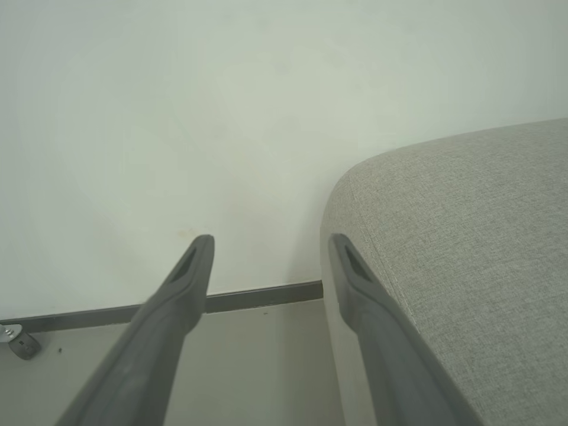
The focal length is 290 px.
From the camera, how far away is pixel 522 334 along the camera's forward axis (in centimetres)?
13.3

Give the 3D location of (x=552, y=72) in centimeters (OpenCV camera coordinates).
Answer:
(33.6, -17.7, 36.1)

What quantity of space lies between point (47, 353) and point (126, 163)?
496 millimetres

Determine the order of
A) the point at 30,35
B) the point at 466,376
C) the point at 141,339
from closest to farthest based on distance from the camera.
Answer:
1. the point at 141,339
2. the point at 466,376
3. the point at 30,35

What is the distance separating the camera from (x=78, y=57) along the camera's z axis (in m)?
0.36

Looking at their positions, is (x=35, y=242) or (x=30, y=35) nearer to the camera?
(x=30, y=35)

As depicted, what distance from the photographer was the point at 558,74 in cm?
36.1

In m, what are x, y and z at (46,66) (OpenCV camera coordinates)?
(-0.302, -0.186, 0.369)

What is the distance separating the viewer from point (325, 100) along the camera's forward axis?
38.9 centimetres

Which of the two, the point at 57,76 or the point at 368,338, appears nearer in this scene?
the point at 368,338

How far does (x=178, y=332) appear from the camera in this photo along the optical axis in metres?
0.08

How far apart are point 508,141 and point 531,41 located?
160 mm

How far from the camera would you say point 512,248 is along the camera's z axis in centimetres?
17.2

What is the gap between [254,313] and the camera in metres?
0.59

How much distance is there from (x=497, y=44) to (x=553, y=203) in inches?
10.27

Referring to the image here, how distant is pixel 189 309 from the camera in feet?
0.27

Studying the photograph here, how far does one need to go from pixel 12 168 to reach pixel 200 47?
1.172 ft

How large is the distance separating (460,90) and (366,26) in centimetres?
14.5

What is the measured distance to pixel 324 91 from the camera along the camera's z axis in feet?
1.25

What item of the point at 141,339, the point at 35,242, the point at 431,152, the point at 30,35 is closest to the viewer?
the point at 141,339

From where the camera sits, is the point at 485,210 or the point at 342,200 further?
the point at 342,200

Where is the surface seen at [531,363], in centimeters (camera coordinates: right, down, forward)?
(11.2, 6.8, 12.2)

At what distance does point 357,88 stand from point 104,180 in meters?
0.39
